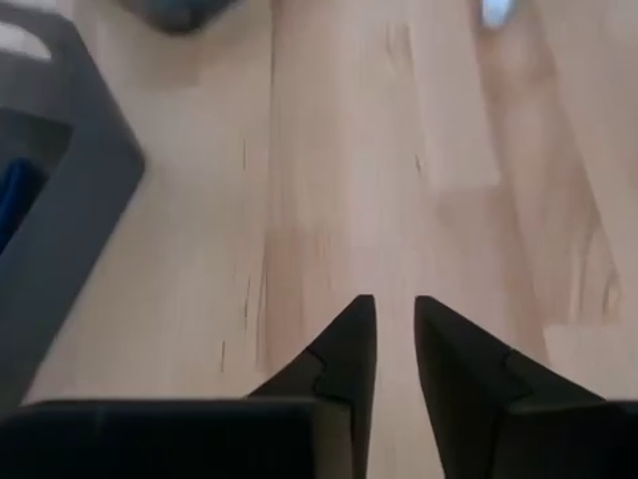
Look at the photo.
Q: Length of the straight line joining the spot at <210, 341> and the spot at <400, 349> in centimetres? Number only.
A: 9.4
Q: Is the spot at <410, 345> in excess of 9 cm from the lens?
A: yes
Q: What distance is the spot at <400, 349> from the camera at in centimetres? Number only.
A: 20.7
